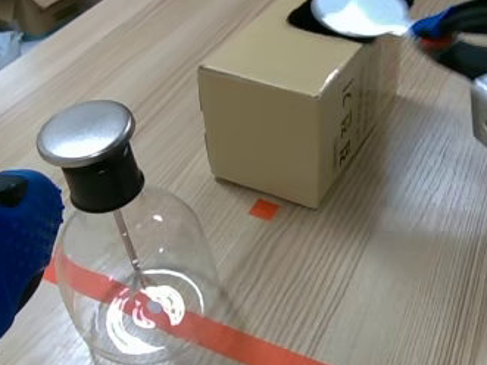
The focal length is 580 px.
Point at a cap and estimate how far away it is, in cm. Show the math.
Pixel: (84, 139)
Edges: (68, 108), (129, 200)
Size in pixels = sqrt((129 - 68)^2 + (200 - 108)^2) = 110 px
Real size ≈ 5.7 cm
Depth = focal length * real size / size in pixels = 580 * 5.7 / 110 = 30.1 cm
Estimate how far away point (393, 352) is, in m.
0.35
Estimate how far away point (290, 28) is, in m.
0.45
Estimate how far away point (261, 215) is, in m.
0.45
